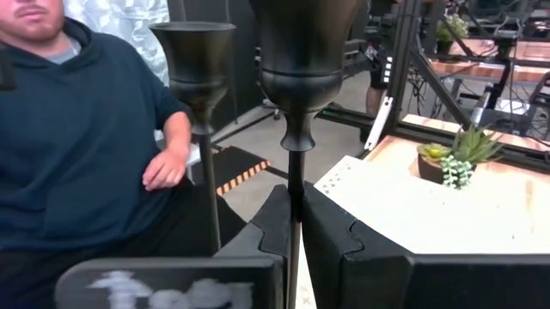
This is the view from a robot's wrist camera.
Please report the distance between the lens and the spot at pixel <92, 154>. In cm, please. Answer in a sentence.
=> The spot at pixel <92, 154> appears at a camera distance of 58.4 cm.
What's the range from the camera to the dark blue hoodie at <78, 146> (cm)? Answer in a sentence.
=> In camera coordinates, the dark blue hoodie at <78, 146> has a depth of 56.5 cm.
Measured from the camera, is the spot at pixel <491, 97> farther than the spot at pixel <352, 253>? (Y/N)
=> Y
I need to know which is nearer the camera, the spot at pixel <241, 87> or the spot at pixel <161, 247>. Answer in a sentence.
=> From the camera's viewpoint, the closer of the spot at pixel <241, 87> and the spot at pixel <161, 247> is the spot at pixel <161, 247>.
Give me the range from the camera to the spot at pixel <516, 202>. In cm, please. Answer in a sentence.
=> The estimated depth of the spot at pixel <516, 202> from the camera is 51.5 cm.
